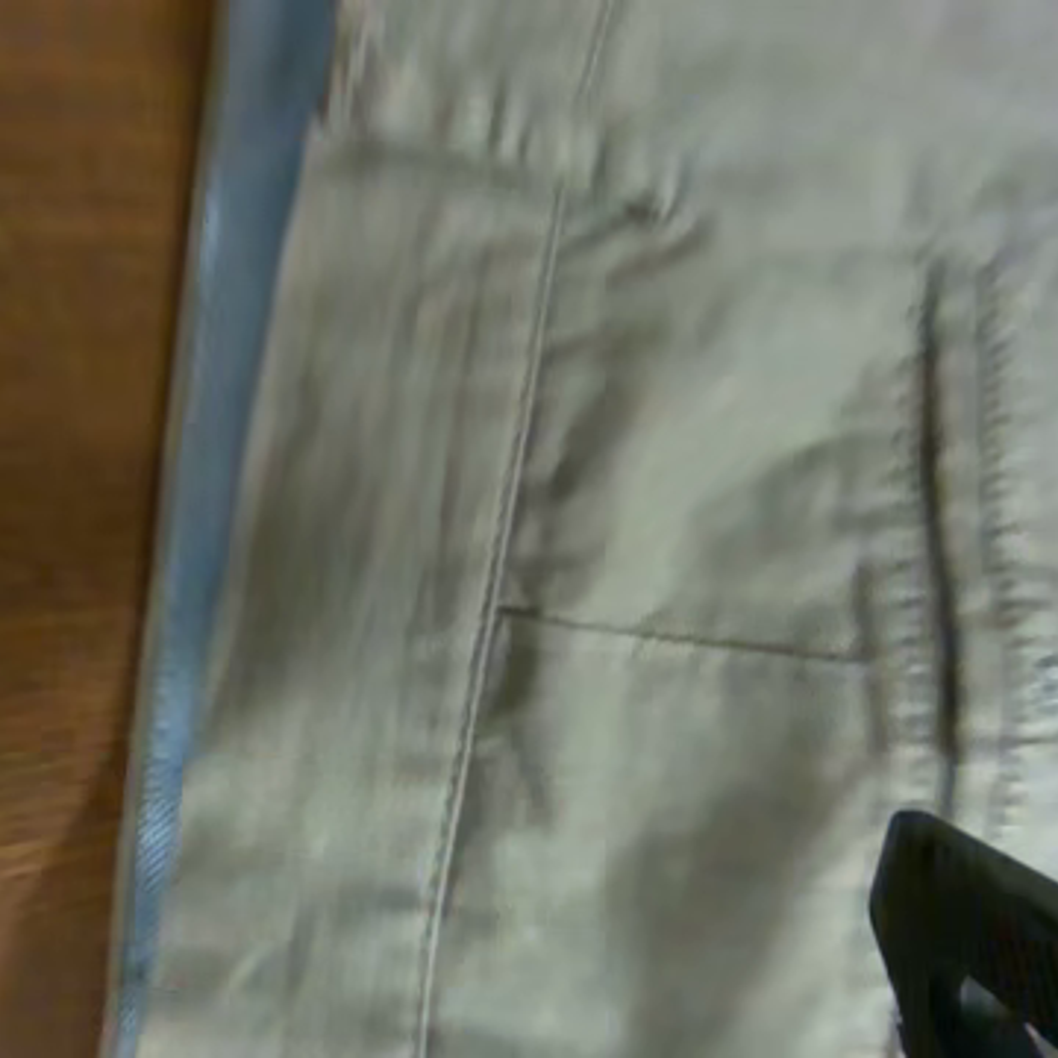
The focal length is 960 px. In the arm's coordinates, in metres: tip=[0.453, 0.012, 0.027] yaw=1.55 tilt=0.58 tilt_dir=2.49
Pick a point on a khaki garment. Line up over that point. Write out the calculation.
Khaki garment: at (800, 489)
Where the gripper would land: (302, 765)
Offset right in the image ≈ 0.090 m
Offset up in the image ≈ 0.042 m
Image right, in the arm's axes = (cos(yaw), sin(yaw)) = (cos(1.55), sin(1.55)) = (0.021, 1.000)
Image up, in the arm's axes = (-sin(yaw), cos(yaw)) = (-1.000, 0.021)
Move = offset right * image right + offset up * image up = 0.090 * (0.021, 1.000) + 0.042 * (-1.000, 0.021) = (-0.040, 0.091) m
Goal = tip + move = (0.453, 0.012) + (-0.040, 0.091) = (0.413, 0.103) m
Distance to move = sqrt((-0.040)^2 + 0.091^2) = 0.099 m
Lined up before the move (within 0.02 m)? 0.099 >= 0.02, so no
